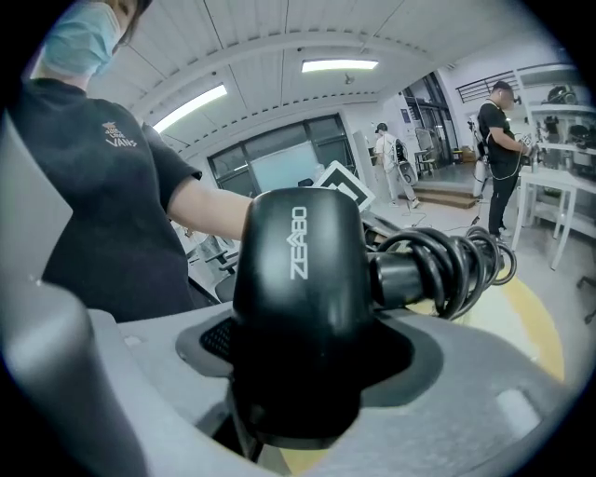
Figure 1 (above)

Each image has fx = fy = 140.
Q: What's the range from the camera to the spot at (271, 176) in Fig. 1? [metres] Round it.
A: The scene depth at the spot at (271, 176) in Fig. 1 is 3.6 m.
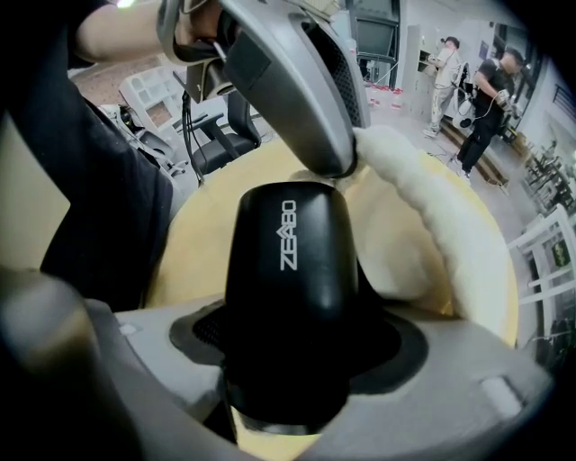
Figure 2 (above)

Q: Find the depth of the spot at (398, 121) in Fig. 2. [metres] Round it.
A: From the lens, the spot at (398, 121) in Fig. 2 is about 1.7 m away.
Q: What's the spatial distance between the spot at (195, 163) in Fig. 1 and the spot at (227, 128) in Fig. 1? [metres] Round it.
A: The segment joining the spot at (195, 163) in Fig. 1 and the spot at (227, 128) in Fig. 1 has a length of 1.3 m.
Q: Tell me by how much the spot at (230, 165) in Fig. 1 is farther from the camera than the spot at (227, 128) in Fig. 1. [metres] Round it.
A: The extra depth of the spot at (230, 165) in Fig. 1 over the spot at (227, 128) in Fig. 1 is 0.7 m.
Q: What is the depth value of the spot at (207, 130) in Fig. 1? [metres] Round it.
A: The distance from the camera to the spot at (207, 130) in Fig. 1 comes out to 2.4 m.
